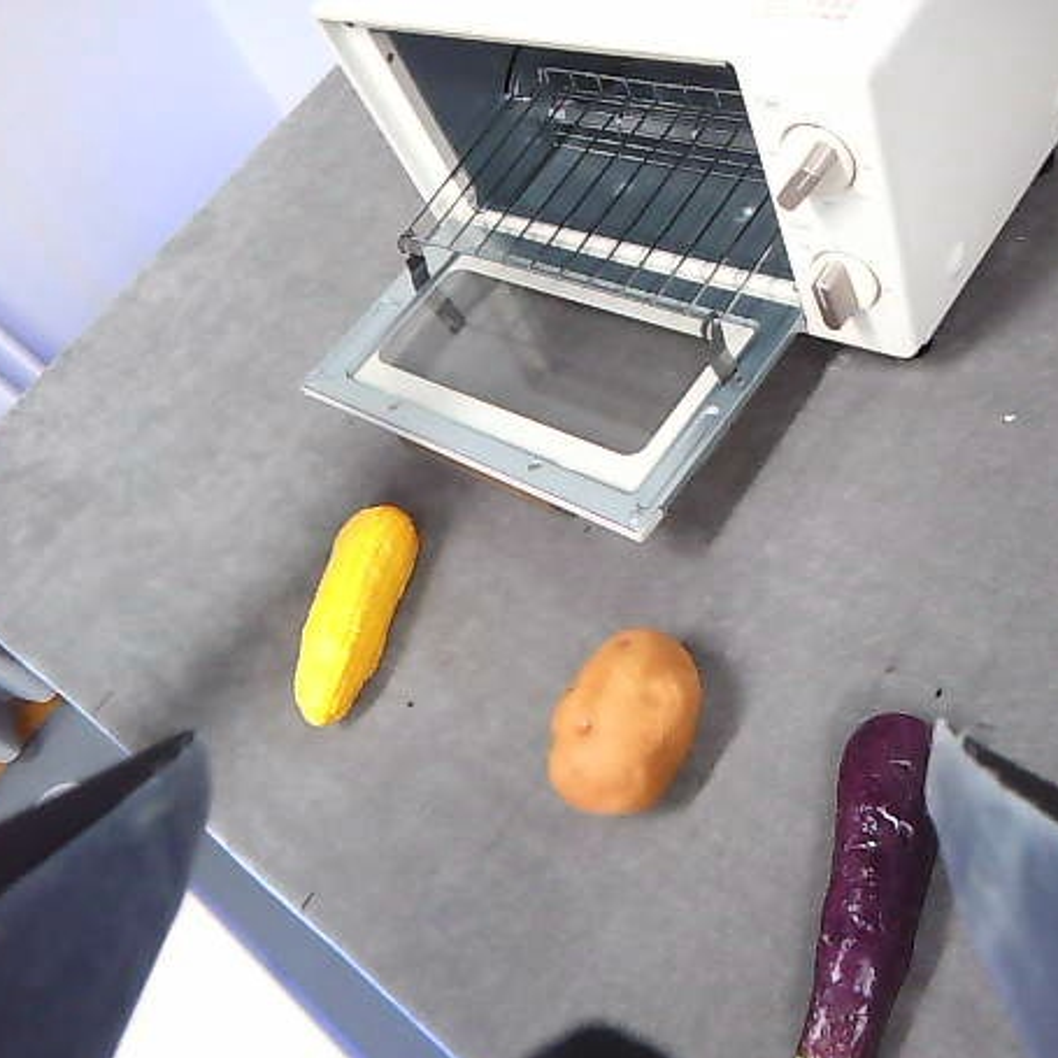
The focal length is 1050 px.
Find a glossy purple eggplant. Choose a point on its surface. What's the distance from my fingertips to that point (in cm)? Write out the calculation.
Where the fingertips would meet: pixel (582, 757), depth ≈ 13.4 cm
Glossy purple eggplant: pixel (873, 894), depth ≈ 41.1 cm
Ahead = object depth − fingertip depth = 41.1 − 13.4 = 27.7 cm
Right of the fingertips ≈ 11.3 cm
Down from the fingertips ≈ 10.7 cm
Total distance = √(ahead² + right² + down²) = √(27.7² + 11.3² + 10.7²) = 31.8 cm
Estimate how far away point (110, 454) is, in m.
0.794
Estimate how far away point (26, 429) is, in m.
0.852
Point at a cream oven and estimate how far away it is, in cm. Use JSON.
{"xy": [845, 138], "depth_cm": 44.1}
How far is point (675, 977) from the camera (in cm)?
45.9
